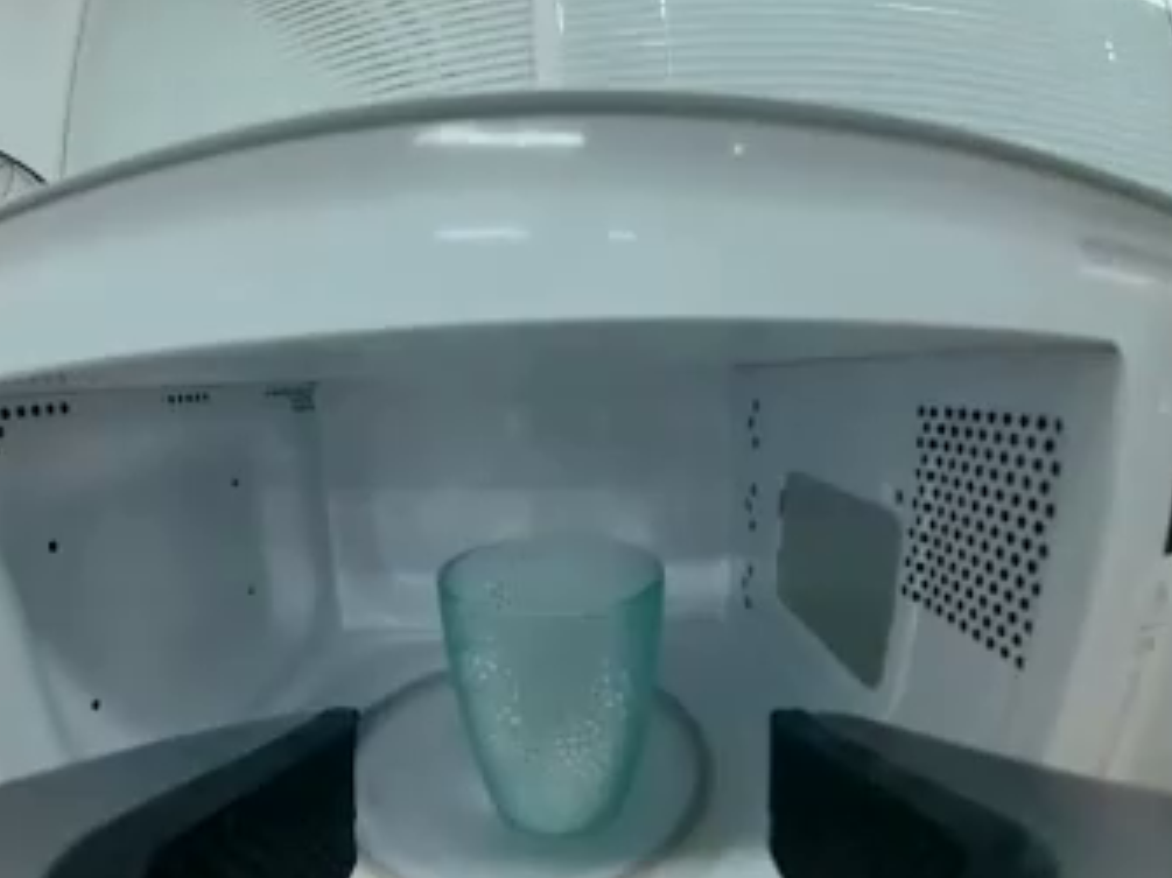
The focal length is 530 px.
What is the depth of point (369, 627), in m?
0.334
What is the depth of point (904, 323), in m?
0.071
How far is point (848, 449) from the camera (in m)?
0.202
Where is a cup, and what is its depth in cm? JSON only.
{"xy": [554, 690], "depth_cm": 15.5}
